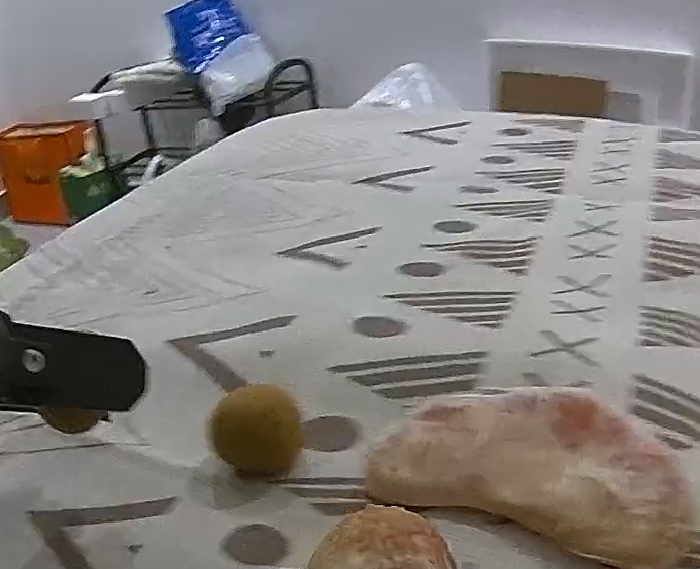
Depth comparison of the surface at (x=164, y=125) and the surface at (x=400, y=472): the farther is the surface at (x=164, y=125).
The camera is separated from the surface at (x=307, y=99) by 6 feet.
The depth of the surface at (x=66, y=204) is 7 feet.
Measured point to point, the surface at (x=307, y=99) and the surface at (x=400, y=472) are 6 feet apart.
